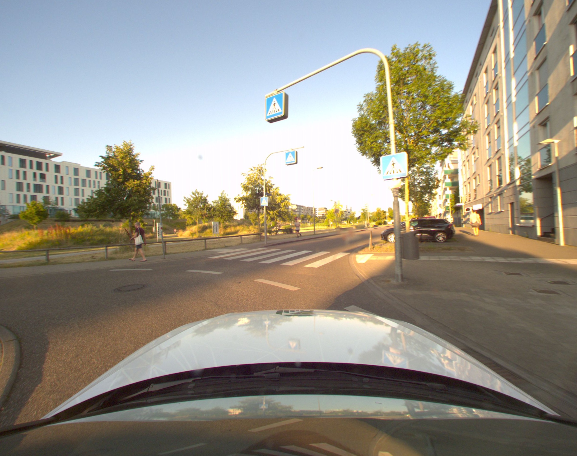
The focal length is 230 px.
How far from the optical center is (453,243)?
485 inches

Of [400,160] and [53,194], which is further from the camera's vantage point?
[53,194]

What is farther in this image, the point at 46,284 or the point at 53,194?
the point at 53,194

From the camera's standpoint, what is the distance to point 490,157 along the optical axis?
1956 centimetres

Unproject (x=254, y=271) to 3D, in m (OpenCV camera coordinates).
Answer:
(-1.10, 1.37, 7.44)

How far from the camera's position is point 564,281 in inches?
189

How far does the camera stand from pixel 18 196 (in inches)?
2723

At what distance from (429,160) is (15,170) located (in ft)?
339

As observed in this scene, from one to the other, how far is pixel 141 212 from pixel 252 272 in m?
10.9

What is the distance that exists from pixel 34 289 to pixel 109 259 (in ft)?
18.6

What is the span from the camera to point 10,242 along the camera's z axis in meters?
23.4

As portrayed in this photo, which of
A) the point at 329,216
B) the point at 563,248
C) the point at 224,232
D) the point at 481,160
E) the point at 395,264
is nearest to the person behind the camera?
the point at 395,264

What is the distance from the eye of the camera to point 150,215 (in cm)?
1462

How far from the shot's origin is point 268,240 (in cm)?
1831

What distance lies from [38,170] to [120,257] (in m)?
92.8

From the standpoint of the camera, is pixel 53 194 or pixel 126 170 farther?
pixel 53 194

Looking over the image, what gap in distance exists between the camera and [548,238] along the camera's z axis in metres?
11.1

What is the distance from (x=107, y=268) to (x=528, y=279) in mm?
13051

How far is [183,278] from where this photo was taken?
6.78 meters

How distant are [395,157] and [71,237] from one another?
2740cm

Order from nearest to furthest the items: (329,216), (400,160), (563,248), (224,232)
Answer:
(400,160)
(563,248)
(224,232)
(329,216)

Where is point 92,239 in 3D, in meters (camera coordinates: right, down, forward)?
(-18.41, 1.02, 21.95)

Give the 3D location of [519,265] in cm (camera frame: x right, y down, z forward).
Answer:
(647, 104, 638)
